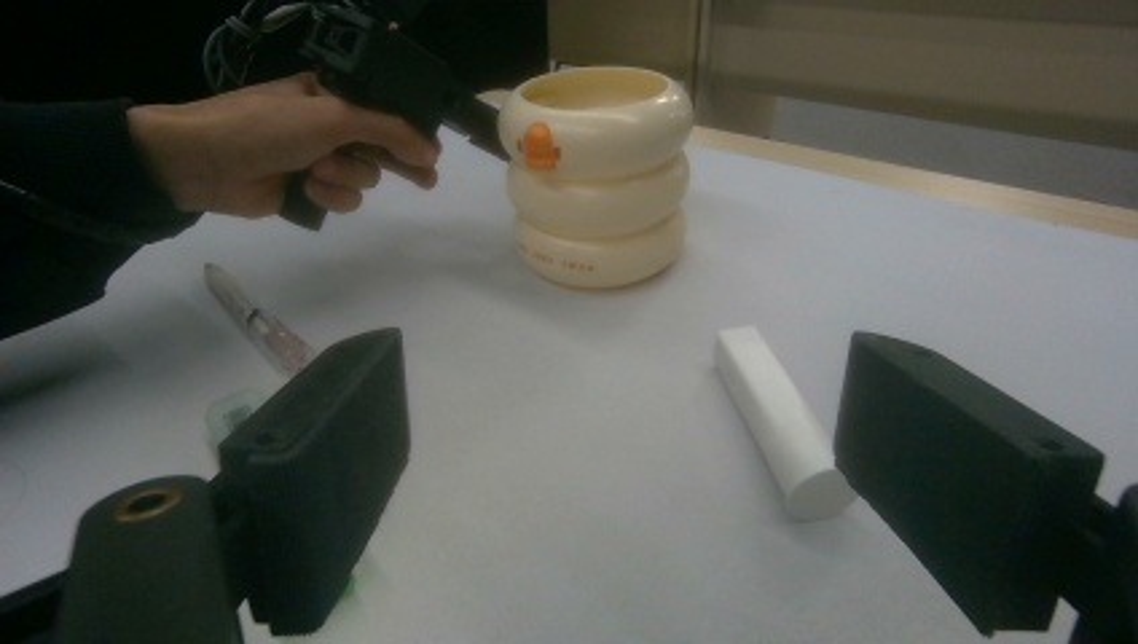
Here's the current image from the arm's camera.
the white cylinder distance to camera: 21 centimeters
